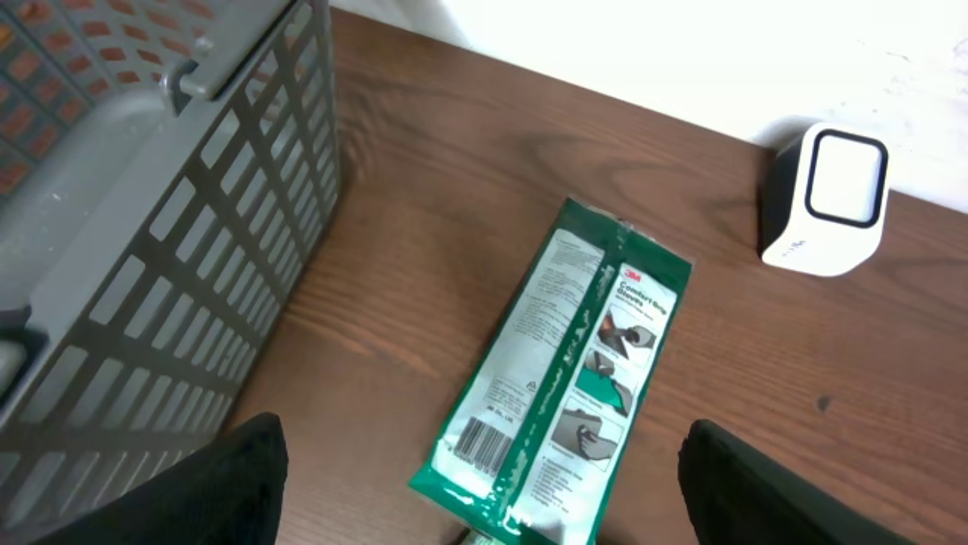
To slip past the grey basket @ (159,294) without contact, should the gripper travel along the right or left part of the frame? Answer: right
Which way must the camera pan, left or right, for the grey basket @ (159,294) to leave the frame without ever passing the middle? Answer: right
